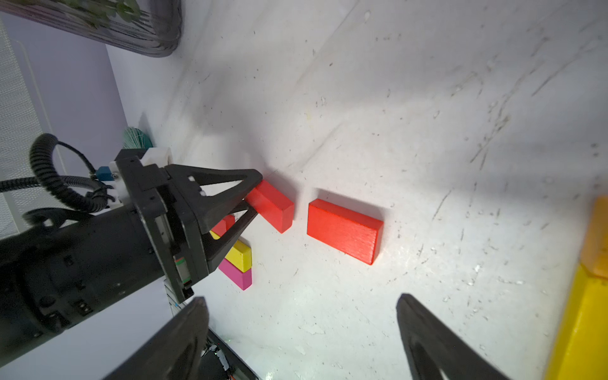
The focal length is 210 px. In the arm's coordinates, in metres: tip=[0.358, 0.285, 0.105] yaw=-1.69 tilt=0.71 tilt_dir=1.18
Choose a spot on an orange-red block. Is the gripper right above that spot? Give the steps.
Orange-red block: at (343, 225)
Where the gripper would land: (369, 239)
Error right in the image ≈ -0.020 m
Error up in the image ≈ 0.004 m
Image right, in the arm's axes = (cos(yaw), sin(yaw)) = (cos(-1.69), sin(-1.69)) = (-0.119, -0.993)
Image up, in the arm's axes = (-sin(yaw), cos(yaw)) = (0.993, -0.119)
Move = error right × image right + error up × image up = -0.020 × (-0.119, -0.993) + 0.004 × (0.993, -0.119) = (0.006, 0.019) m
Goal = tip + move = (0.358, 0.285) + (0.006, 0.019) = (0.364, 0.304) m
Distance to move = √(0.006² + 0.019²) = 0.01992 m
Lined up (within 0.02 m)? 0.01992 < 0.02, so yes
